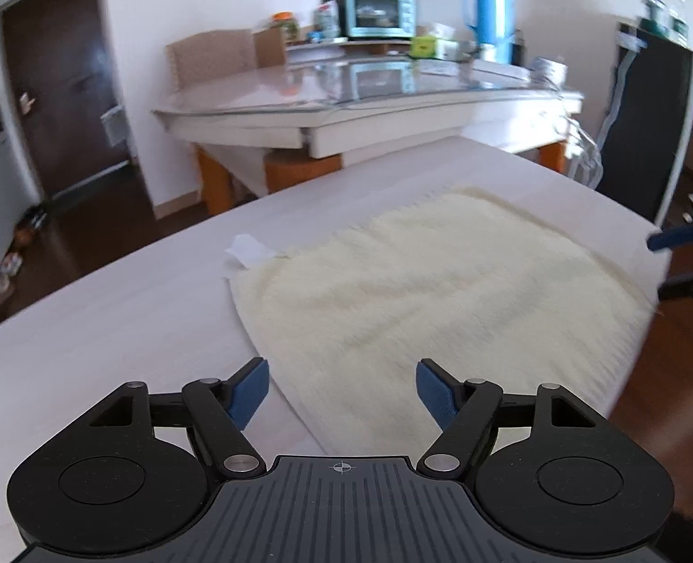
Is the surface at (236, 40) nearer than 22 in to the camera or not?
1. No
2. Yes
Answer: 1.
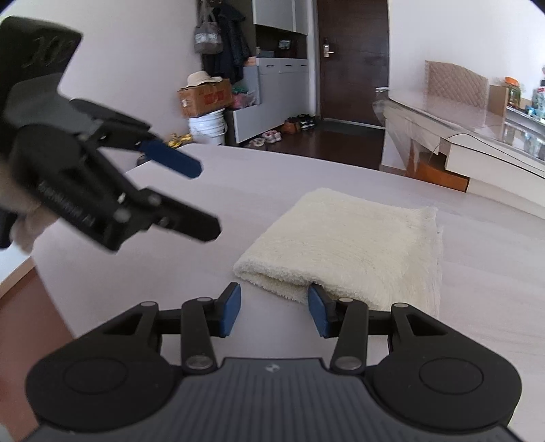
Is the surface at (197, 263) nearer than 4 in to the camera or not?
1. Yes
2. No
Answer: 2.
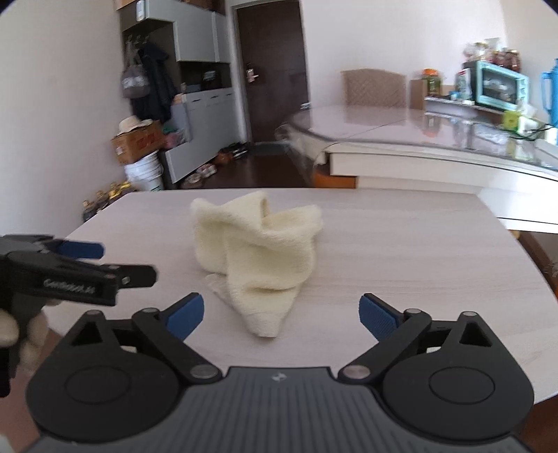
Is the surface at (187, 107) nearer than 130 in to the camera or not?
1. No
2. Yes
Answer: 2.
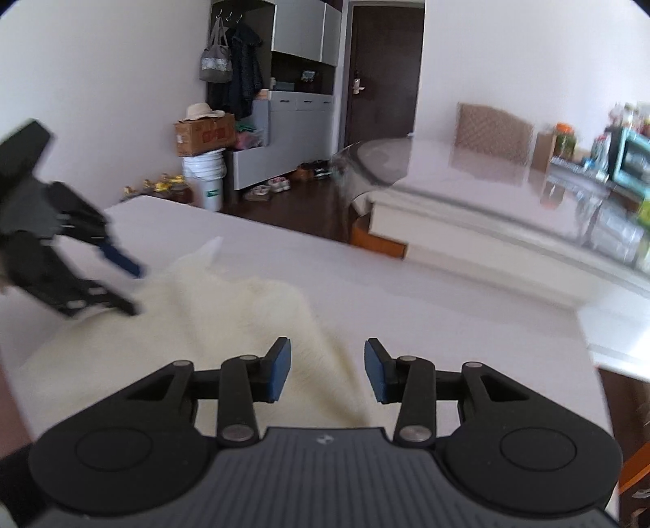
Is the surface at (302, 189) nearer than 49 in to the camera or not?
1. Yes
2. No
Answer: 2.
